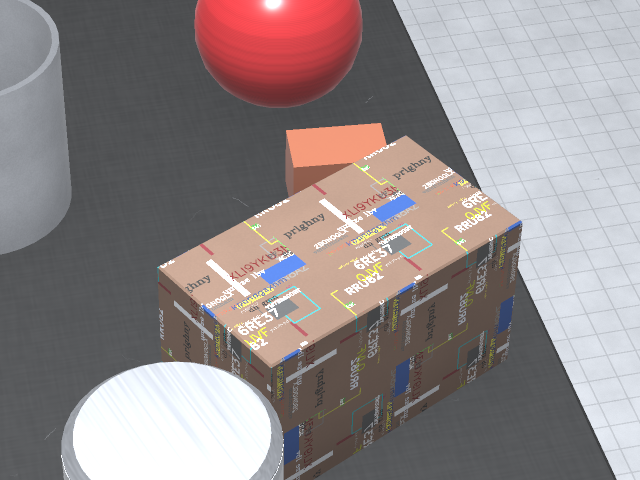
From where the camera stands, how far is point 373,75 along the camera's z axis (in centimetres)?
100.7

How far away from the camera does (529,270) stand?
6.769ft

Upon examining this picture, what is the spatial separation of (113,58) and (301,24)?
0.400 feet

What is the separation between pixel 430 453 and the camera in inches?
32.41

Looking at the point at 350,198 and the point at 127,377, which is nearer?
the point at 127,377

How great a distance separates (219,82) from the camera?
96.7 centimetres

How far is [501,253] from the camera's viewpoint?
2.666 ft

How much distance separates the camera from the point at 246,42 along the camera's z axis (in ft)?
3.08

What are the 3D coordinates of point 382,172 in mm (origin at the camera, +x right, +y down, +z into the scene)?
(25, -27, 830)

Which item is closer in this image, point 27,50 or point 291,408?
point 291,408

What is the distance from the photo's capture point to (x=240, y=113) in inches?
38.69

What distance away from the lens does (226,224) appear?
0.92 m

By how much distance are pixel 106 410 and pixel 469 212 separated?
19.4 cm

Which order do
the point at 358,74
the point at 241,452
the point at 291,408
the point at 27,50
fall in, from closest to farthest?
the point at 241,452
the point at 291,408
the point at 27,50
the point at 358,74

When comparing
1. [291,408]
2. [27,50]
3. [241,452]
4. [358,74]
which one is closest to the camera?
[241,452]

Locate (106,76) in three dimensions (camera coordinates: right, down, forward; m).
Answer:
(-0.105, -0.080, 1.002)

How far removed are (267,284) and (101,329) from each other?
0.12m

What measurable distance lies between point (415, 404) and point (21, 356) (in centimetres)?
16.7

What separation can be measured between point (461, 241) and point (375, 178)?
5.0 cm

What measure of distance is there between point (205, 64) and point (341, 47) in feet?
0.22

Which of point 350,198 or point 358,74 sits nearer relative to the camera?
point 350,198

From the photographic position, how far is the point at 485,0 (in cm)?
240.7

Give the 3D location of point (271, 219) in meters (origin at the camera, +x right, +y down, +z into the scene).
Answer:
(-0.019, -0.008, 0.808)
